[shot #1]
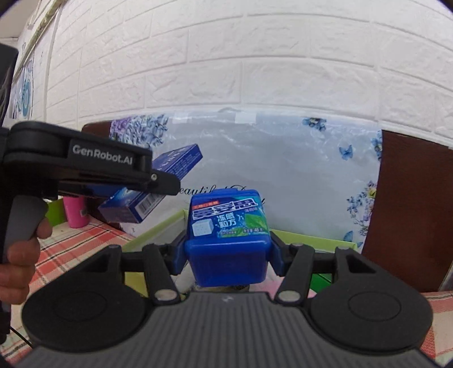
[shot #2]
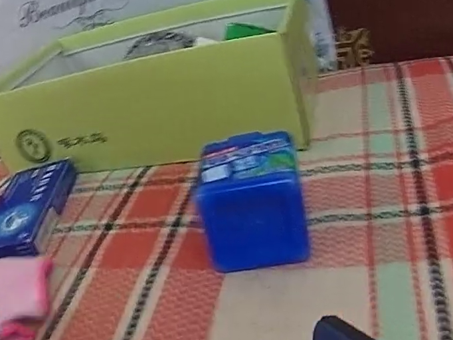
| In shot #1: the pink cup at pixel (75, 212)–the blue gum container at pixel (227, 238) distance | 51 centimetres |
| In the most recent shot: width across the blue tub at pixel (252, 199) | 5 centimetres |
